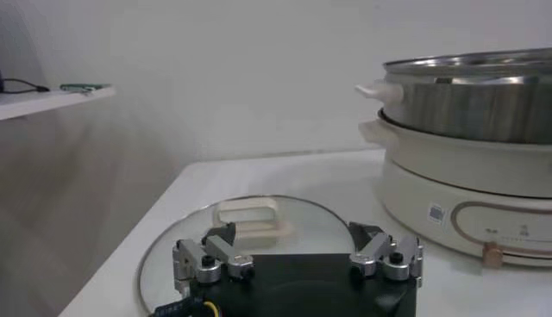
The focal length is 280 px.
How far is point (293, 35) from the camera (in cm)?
62.5
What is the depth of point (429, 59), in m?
0.475
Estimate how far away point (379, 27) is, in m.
0.614
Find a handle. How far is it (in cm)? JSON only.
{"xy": [385, 91], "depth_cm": 35.2}
